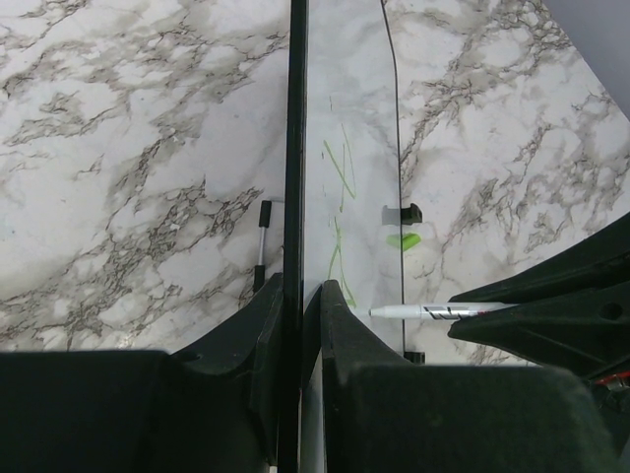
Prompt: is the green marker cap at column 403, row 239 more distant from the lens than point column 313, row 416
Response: yes

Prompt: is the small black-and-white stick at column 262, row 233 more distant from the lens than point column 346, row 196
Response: yes

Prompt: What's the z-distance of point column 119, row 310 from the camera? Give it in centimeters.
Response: Maybe 33 centimeters.

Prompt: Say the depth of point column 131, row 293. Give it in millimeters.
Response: It's 334 millimeters away.

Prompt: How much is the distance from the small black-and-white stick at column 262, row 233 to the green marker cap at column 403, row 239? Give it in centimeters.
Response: Approximately 16 centimeters.

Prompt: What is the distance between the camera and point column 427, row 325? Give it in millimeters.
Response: Its depth is about 424 millimeters.

